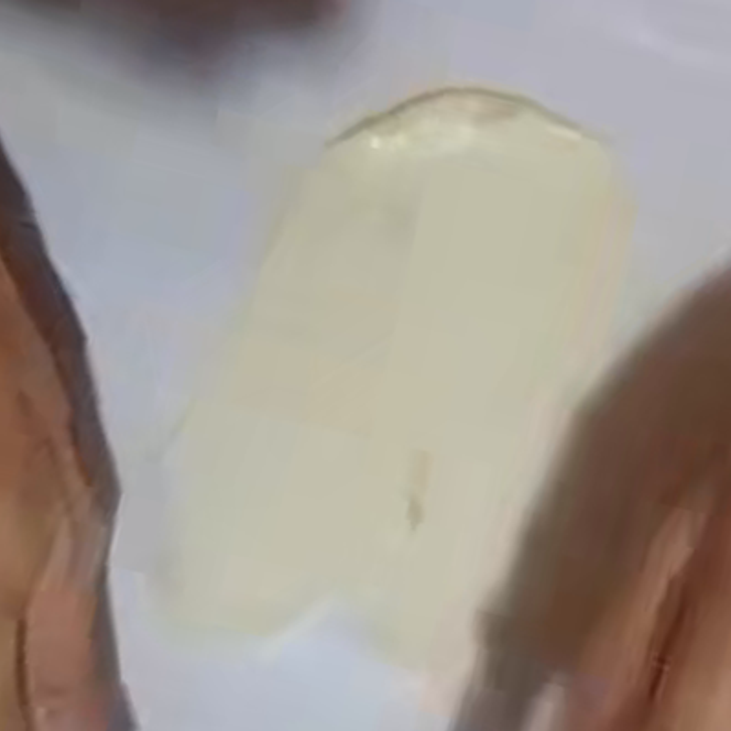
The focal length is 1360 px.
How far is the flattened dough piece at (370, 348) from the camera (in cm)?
35.8
